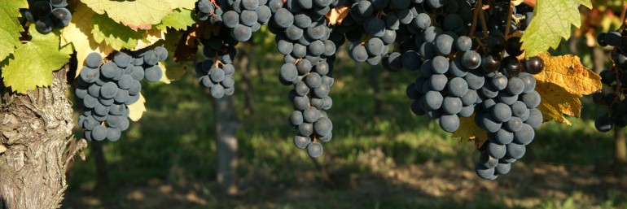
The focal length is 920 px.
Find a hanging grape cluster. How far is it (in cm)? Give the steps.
Pixel: (114, 89)
Endpoints: (84, 136), (157, 46)
Apparent size = √((157 − 84)² + (136 − 46)²) = 116 px
True size ≈ 8.9 cm
Depth = focal length × true size / apparent size = 920 × 8.9 / 116 = 70.6 cm
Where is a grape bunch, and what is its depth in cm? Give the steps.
Pixel: (506, 121)
Endpoints: (493, 178), (519, 73)
Apparent size = √((519 − 493)² + (178 − 73)²) = 108 px
True size ≈ 7.4 cm
Depth = focal length × true size / apparent size = 920 × 7.4 / 108 = 63.0 cm
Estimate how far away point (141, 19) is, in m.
0.64
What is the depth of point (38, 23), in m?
0.66
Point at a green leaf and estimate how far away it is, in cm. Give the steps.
Pixel: (114, 33)
Endpoints: (92, 23), (137, 41)
Apparent size = √((137 − 92)² + (41 − 23)²) = 48 px
True size ≈ 3.5 cm
Depth = focal length × true size / apparent size = 920 × 3.5 / 48 = 67.1 cm
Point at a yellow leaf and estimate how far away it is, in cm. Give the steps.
Pixel: (564, 87)
Endpoints: (550, 119), (576, 56)
Apparent size = √((576 − 550)² + (119 − 56)²) = 68 px
True size ≈ 4.8 cm
Depth = focal length × true size / apparent size = 920 × 4.8 / 68 = 64.9 cm
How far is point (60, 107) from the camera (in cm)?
70.2
